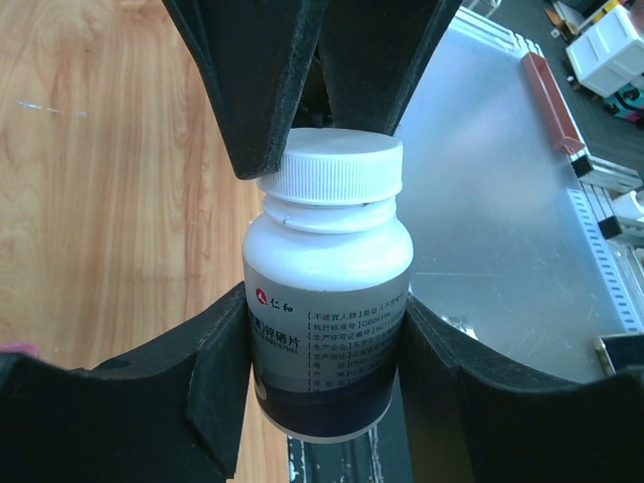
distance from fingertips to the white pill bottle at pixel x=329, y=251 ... 5.6 cm
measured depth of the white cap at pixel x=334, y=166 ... 8.9 cm
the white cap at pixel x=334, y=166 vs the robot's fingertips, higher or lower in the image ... higher
